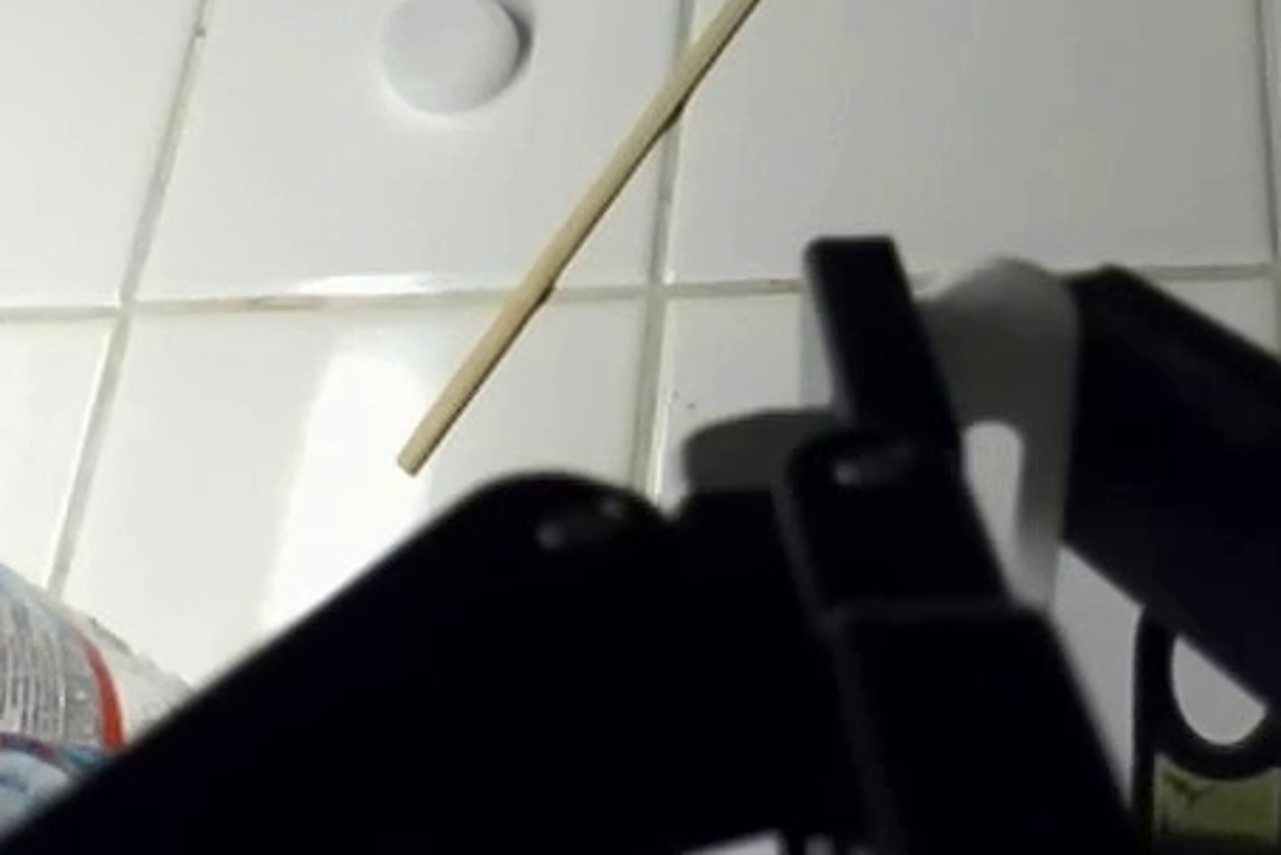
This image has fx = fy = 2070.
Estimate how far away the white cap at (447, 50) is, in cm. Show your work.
Real span ≈ 3.1 cm
Edge pixels: (382, 50), (529, 50)
Span in the image = 529 − 382 = 147 px
Distance from the camera = focal length × real span ÷ span in the image = 2070 × 3.1 ÷ 147 = 43.7 cm
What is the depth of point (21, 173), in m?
0.448
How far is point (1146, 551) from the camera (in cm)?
14.6
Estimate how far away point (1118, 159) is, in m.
0.372
